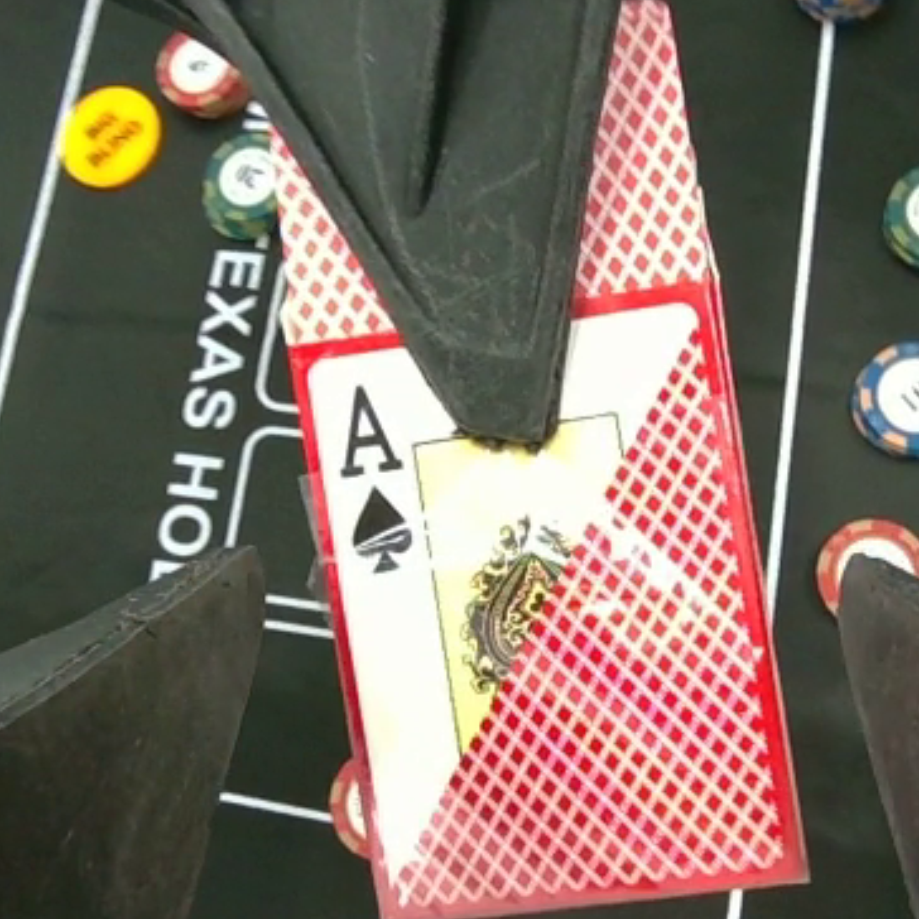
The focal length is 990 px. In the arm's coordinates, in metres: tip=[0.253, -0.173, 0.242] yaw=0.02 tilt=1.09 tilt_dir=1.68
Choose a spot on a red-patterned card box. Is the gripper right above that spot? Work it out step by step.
Red-patterned card box: pixel (581, 677)
Where the gripper would land: (549, 577)
Error right in the image ~ 0.005 m
Error up in the image ~ -0.015 m
Image right, in the arm's axes = (cos(yaw), sin(yaw)) = (cos(0.02), sin(0.02)) = (1.000, 0.020)
Image up, in the arm's axes = (-sin(yaw), cos(yaw)) = (-0.020, 1.000)
Move = error right * image right + error up * image up = 0.005 * (1.000, 0.020) + (-0.015) * (-0.020, 1.000) = (0.005, -0.015) m
Target = tip + move = (0.253, -0.173) + (0.005, -0.015) = (0.258, -0.188) m
Distance to move = sqrt(0.005**2 + (-0.015)**2) = 0.016 m
Lined up (within 0.02 m)? 0.016 < 0.02, so yes
